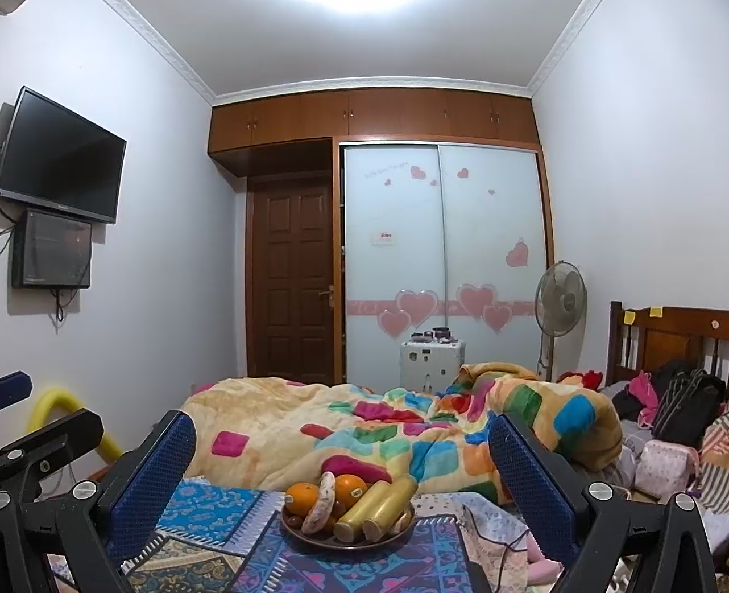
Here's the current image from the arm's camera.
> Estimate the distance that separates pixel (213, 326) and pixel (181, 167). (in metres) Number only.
1.266
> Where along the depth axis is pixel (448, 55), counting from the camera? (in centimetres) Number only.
198.2
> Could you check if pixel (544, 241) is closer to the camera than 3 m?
yes
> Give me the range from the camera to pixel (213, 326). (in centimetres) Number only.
261.1
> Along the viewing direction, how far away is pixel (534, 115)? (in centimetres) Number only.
228.5
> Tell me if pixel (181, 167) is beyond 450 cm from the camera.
no
